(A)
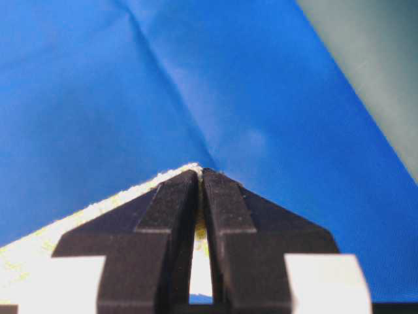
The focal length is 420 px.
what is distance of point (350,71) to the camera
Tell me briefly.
Somewhere near 334 mm.

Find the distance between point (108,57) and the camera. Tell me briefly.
344 mm or so.

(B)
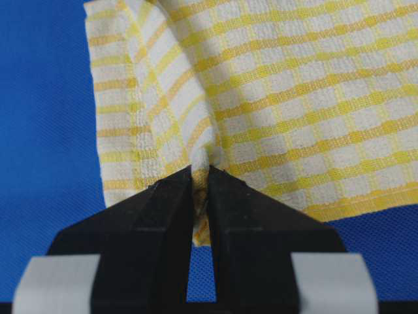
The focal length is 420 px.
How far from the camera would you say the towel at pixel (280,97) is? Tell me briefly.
About 199 mm from the camera.

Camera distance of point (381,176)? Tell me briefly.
Close to 185 mm.

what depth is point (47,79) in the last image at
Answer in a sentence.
The depth is 243 mm.

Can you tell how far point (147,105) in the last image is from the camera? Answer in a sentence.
Point (147,105) in the last image sits about 212 mm away.

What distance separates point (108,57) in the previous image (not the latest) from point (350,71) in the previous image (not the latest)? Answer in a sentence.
It comes to 194 mm.

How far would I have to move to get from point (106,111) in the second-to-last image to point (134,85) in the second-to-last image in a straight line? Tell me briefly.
About 30 mm apart.

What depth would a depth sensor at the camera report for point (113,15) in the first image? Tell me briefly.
358 mm or so.

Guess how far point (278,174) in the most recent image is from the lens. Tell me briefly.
191 mm, roughly.

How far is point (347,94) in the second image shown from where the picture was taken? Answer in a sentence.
Point (347,94) in the second image shown sits about 195 mm away.

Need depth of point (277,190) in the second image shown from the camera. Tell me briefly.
Approximately 192 mm.

